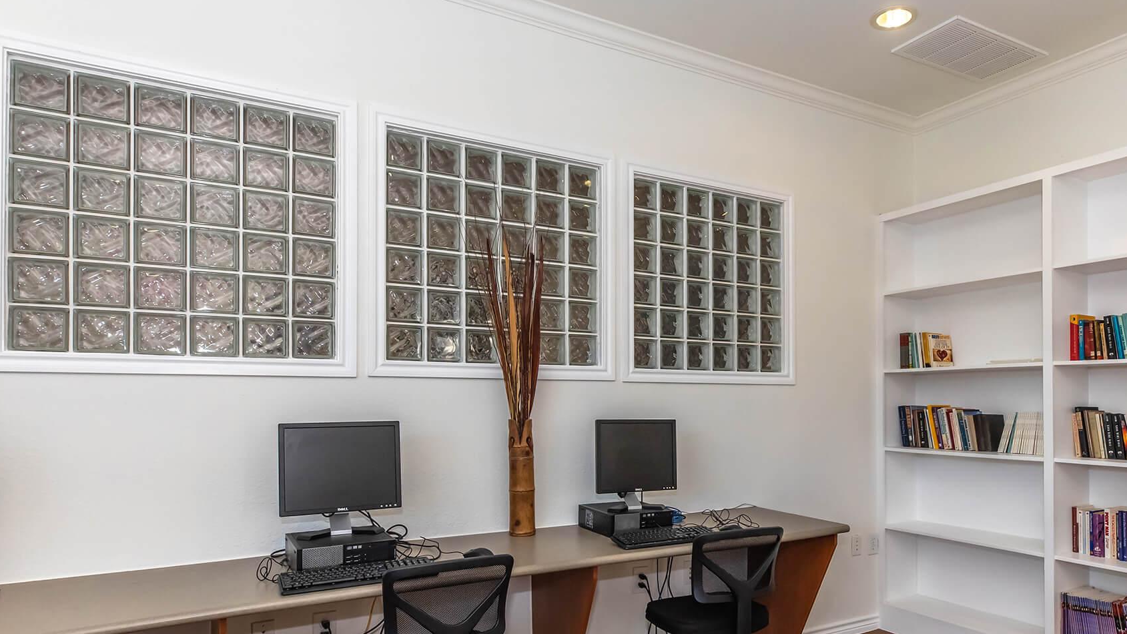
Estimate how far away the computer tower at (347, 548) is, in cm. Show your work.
Edges: (286, 552), (396, 542)
True span ≈ 37.8 cm
Span in the image = √((396 − 286)² + (552 − 542)²) = 110 px
Focal length ≈ 770 px
Depth = focal length × true span ÷ span in the image = 770 × 37.8 ÷ 110 = 264.6 cm
